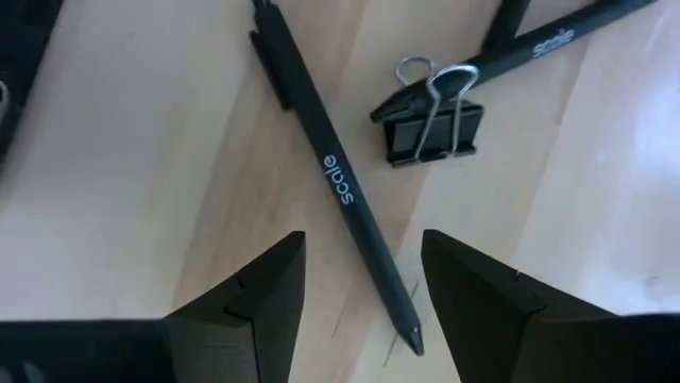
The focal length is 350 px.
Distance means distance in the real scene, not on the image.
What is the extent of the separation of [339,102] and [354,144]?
0.65 inches

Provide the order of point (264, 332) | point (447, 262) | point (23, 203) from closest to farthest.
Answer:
point (264, 332) < point (447, 262) < point (23, 203)

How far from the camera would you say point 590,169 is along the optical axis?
0.143 metres

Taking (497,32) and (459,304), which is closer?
(459,304)

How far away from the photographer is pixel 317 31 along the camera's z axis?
128 millimetres

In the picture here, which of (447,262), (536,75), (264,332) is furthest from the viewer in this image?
(536,75)

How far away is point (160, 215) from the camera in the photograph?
0.123m

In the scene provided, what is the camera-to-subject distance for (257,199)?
5.00 inches

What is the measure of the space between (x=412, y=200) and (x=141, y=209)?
0.327 feet

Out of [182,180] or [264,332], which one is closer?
[264,332]

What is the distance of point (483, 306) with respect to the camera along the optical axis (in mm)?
70

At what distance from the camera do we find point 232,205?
12.6 cm

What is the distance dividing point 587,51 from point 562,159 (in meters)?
0.046

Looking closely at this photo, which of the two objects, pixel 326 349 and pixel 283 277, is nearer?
pixel 283 277

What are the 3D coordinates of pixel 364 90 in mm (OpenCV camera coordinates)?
(10, -37, 131)

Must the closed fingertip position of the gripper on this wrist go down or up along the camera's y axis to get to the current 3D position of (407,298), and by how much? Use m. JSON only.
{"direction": "down", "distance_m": 0.023}

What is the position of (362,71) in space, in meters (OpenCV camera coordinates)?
(0.009, -0.045, 0.130)

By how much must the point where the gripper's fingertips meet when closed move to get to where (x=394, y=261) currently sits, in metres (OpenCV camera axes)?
(0.011, 0.009, 0.025)

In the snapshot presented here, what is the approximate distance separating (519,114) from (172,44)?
0.135 meters

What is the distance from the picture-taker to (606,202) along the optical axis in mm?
144

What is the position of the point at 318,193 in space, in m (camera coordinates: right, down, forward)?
(-0.008, 0.001, 0.130)

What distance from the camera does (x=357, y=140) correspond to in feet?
0.429

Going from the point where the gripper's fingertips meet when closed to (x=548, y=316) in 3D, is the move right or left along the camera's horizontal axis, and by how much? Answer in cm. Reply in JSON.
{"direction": "right", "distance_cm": 2.4}

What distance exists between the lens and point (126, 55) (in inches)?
4.74

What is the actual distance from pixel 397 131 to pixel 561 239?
86mm

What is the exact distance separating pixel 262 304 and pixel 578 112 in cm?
14.8

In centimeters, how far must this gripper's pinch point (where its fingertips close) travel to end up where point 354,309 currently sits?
3.6
